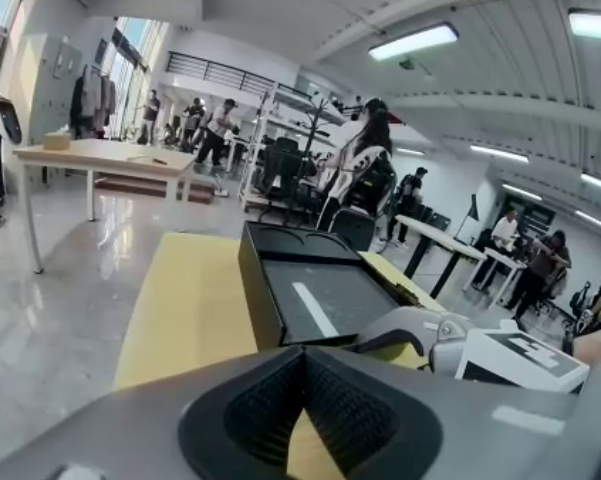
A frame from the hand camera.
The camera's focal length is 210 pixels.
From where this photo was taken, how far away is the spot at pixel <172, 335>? 548 millimeters.
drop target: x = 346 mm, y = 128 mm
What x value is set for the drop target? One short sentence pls The drop target's x value is 346 mm.
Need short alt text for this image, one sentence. Wide-angle view from a gripper over a yellow surface in a bright workspace, with several people in the background.
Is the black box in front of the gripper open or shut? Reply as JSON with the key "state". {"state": "open"}
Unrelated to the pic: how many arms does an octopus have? Eight arms
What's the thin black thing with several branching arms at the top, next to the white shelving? A coat rack
